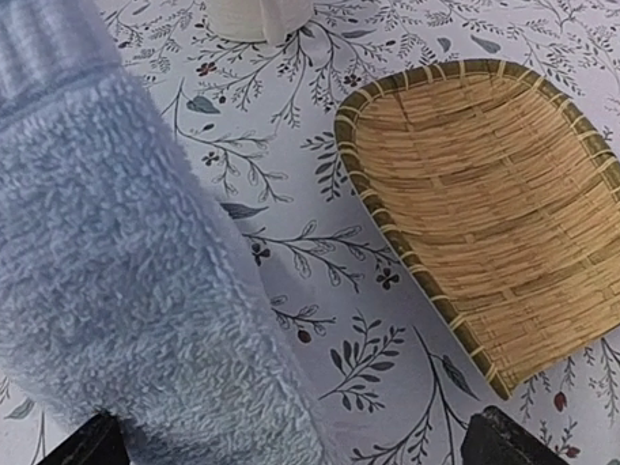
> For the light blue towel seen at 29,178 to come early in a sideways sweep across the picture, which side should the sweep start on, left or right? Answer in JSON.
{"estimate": "left"}
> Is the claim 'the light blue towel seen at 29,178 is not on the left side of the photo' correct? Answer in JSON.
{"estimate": "no"}
